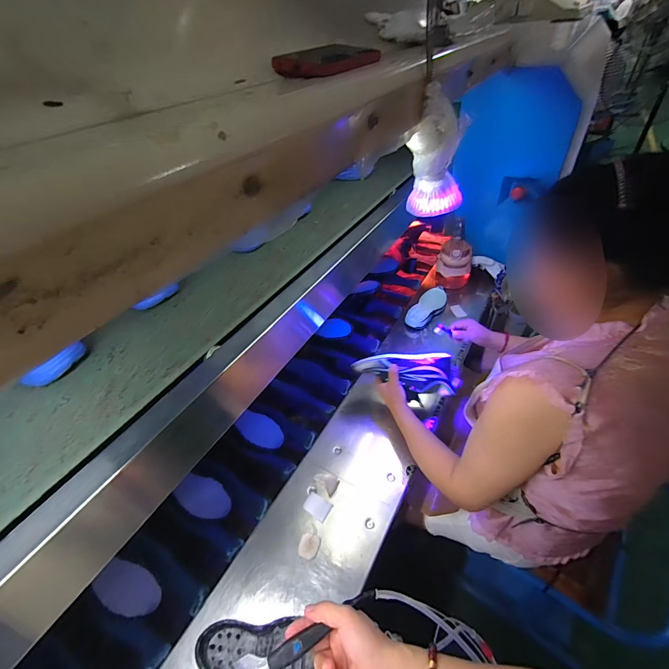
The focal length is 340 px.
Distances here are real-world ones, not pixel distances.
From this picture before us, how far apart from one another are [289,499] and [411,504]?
31.7 centimetres

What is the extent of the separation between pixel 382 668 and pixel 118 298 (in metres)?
0.406

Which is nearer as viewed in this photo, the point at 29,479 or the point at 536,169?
the point at 29,479

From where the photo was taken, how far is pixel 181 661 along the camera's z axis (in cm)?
57.0

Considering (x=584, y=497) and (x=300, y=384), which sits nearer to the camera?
(x=584, y=497)

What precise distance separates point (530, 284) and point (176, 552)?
33.47 inches

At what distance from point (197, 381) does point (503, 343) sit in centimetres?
73.6

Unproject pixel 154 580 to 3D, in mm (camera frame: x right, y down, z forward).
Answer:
(-352, 480, 686)

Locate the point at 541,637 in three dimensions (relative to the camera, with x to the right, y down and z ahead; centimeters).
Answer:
(60.1, 87.3, 98.5)

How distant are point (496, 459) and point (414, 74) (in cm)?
58.1

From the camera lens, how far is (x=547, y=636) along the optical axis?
0.982 meters

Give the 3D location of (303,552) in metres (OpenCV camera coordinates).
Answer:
(-0.060, 0.419, 0.666)

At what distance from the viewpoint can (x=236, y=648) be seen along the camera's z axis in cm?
56.3

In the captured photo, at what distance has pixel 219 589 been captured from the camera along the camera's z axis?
0.652 meters

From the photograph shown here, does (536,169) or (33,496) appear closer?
(33,496)

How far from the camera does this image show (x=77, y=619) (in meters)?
0.628

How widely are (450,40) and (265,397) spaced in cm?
93.9

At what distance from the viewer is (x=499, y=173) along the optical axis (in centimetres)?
105.7

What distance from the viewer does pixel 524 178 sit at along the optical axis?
1035 millimetres

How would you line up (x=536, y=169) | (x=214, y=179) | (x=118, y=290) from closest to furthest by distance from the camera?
(x=118, y=290) < (x=214, y=179) < (x=536, y=169)

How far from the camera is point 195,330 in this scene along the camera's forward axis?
1.766 ft

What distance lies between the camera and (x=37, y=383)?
0.478m

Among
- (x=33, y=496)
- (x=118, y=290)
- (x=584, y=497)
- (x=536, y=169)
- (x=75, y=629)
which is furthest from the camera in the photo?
(x=536, y=169)
